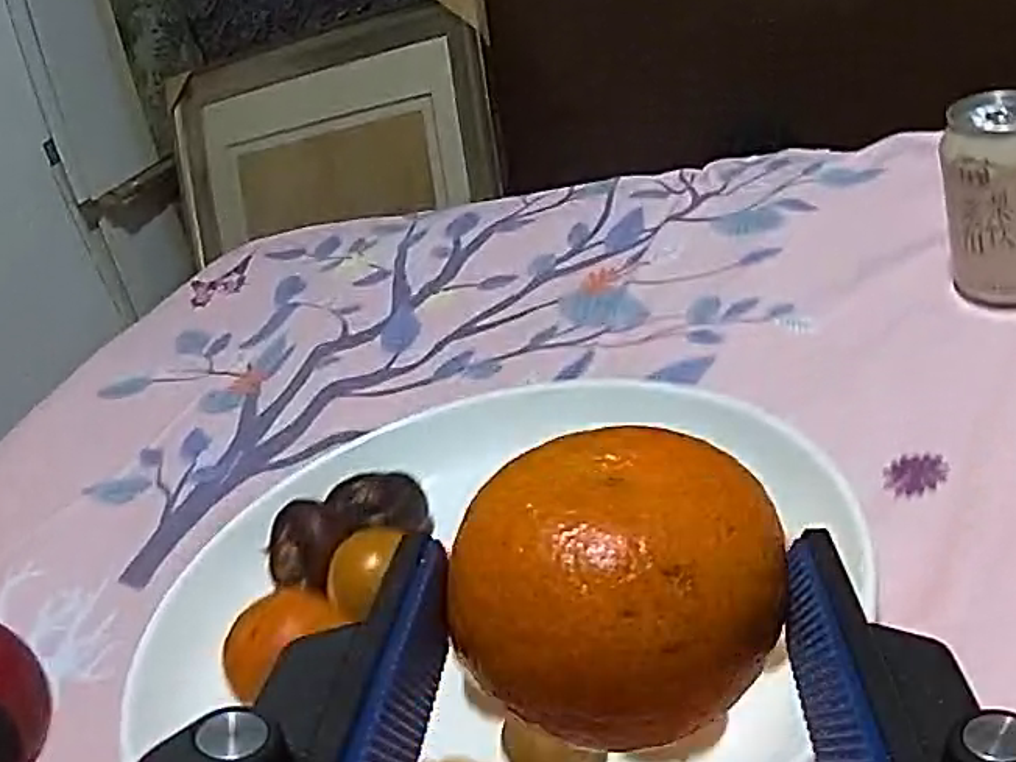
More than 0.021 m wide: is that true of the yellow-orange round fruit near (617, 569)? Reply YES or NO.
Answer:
YES
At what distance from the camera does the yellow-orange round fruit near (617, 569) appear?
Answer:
106 mm
